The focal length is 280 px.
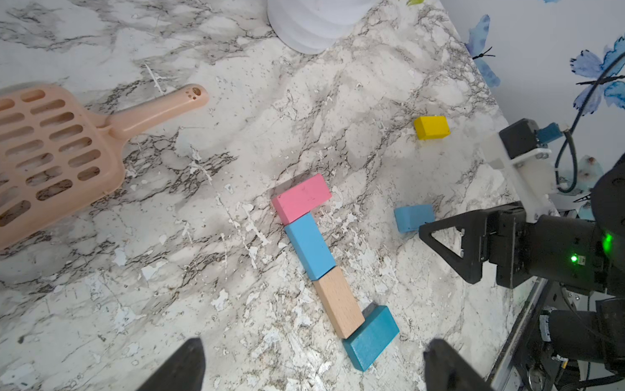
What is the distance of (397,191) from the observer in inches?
14.90

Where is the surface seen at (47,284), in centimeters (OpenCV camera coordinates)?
(-18.6, 5.8, 19.8)

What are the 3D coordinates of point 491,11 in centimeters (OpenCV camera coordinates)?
(38.0, -36.6, 58.9)

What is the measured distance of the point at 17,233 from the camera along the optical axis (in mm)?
185

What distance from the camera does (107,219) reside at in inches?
8.81

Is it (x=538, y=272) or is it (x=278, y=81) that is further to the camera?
(x=278, y=81)

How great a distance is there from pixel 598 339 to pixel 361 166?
0.368 meters

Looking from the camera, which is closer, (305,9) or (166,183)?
(166,183)

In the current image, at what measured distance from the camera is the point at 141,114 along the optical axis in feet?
0.810

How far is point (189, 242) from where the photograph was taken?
24.7 centimetres

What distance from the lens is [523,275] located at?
254mm

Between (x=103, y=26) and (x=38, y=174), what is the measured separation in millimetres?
148

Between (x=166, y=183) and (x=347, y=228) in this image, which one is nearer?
(x=166, y=183)

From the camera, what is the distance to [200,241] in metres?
0.251

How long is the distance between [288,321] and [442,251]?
0.168 m

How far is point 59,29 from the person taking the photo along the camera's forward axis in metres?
0.241

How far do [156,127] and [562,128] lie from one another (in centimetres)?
74.3
